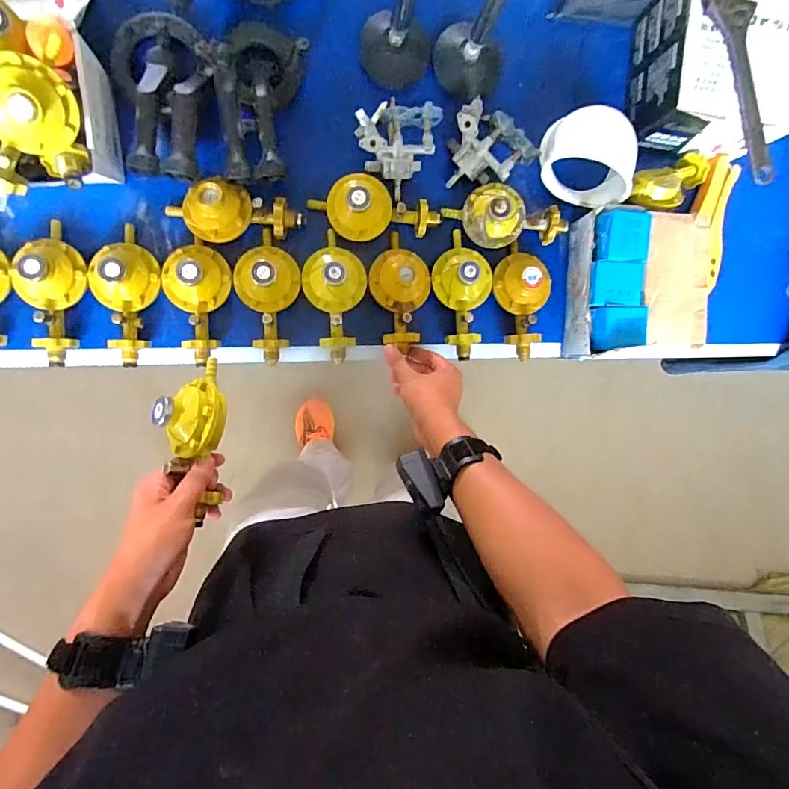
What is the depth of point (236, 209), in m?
0.562
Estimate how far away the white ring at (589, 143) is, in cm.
63.8
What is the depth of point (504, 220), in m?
0.603
